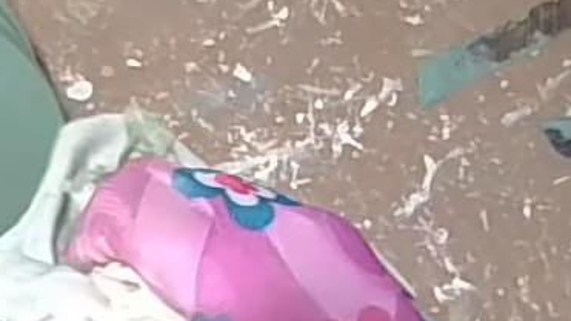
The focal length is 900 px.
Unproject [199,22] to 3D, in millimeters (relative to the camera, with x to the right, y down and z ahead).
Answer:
(-37, -60, 391)

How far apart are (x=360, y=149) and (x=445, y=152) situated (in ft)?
0.121

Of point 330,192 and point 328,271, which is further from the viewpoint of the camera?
point 330,192

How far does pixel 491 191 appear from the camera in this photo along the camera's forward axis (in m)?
0.385

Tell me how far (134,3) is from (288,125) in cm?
8.5

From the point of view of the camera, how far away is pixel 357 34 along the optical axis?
0.396 metres

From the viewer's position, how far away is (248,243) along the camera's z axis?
0.223 meters

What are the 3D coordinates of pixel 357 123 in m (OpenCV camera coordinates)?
(0.031, -0.016, 0.388)

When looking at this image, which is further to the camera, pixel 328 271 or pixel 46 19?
pixel 46 19

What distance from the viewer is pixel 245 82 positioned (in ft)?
1.271

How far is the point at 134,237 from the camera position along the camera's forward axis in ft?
0.720

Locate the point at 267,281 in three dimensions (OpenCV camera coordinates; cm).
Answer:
(-0.5, 3.0, 21.9)

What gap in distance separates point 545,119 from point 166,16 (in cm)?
17.1

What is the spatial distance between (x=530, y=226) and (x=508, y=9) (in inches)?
3.83

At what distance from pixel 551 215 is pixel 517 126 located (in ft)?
0.135

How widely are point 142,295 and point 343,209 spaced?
165 mm

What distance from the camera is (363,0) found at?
0.399 metres

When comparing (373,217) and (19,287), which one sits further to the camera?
(373,217)

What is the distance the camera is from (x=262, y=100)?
15.22 inches

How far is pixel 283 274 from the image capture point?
221 millimetres

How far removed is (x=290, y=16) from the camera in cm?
39.5
